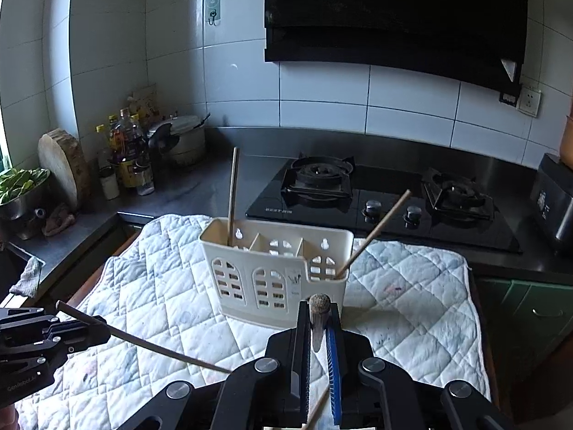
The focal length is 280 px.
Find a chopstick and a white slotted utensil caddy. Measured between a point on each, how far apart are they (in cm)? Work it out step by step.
Chopstick: at (379, 227), depth: about 33.8 cm
White slotted utensil caddy: at (275, 264), depth: about 33.9 cm
Gap across the image: about 13.5 cm
Depth gap = 33.9 - 33.8 = 0.1 cm
Distance = sqrt(gap across the image^2 + depth gap^2) = sqrt(13.5^2 + 0.1^2) = 13.5 cm
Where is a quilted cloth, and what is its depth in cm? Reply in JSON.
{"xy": [407, 297], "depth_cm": 47.0}
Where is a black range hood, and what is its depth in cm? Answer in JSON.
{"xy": [412, 13], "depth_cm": 63.8}
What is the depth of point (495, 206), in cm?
81.7
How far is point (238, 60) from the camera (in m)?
0.920
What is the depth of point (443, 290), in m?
0.477
